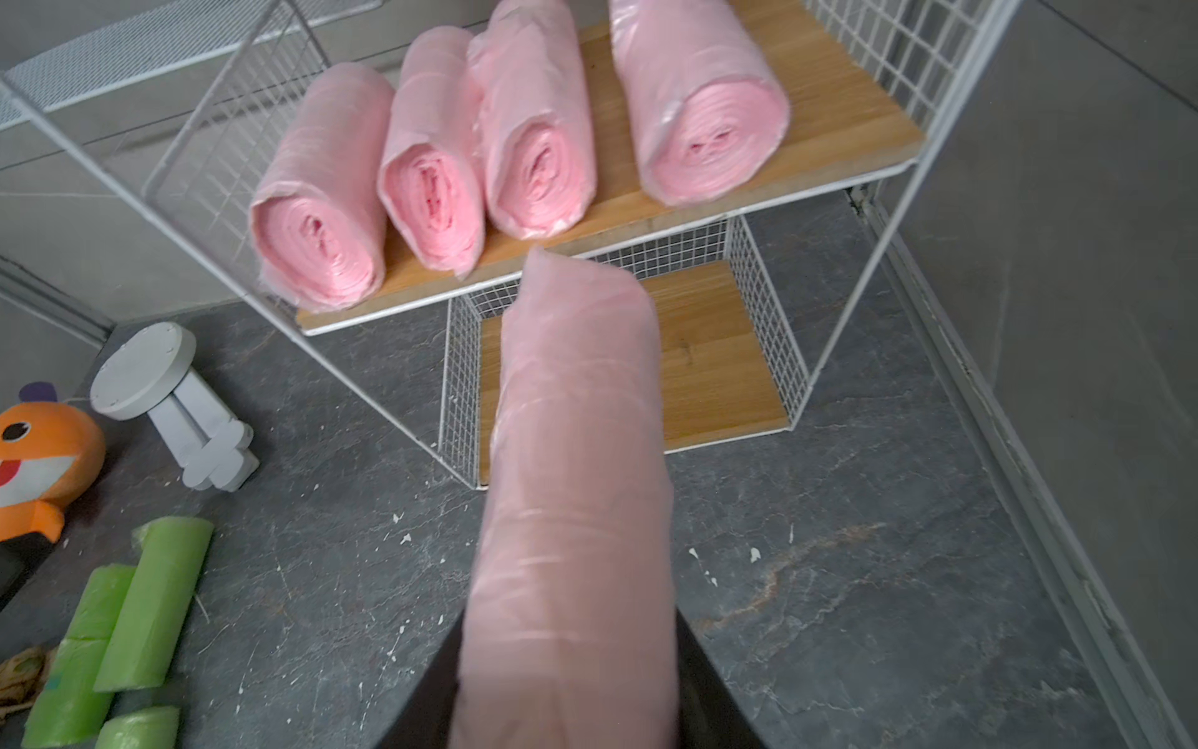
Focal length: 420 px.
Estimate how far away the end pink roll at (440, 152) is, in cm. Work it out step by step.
Physical span ~ 3.4 cm
Endpoints: (383, 154), (477, 151)
Span in pixels = sqrt((477 - 383)**2 + (154 - 151)**2) = 94 px
Distance = focal length * physical span / span in pixels = 420 * 3.4 / 94 = 15.2 cm
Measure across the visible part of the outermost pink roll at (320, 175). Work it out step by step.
Physical span ~ 12.6 cm
Endpoints: (314, 310), (325, 72)
Span in pixels = sqrt((325 - 314)**2 + (310 - 72)**2) = 238 px
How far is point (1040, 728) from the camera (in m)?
0.260
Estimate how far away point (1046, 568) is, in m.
0.296
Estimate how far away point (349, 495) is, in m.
0.441
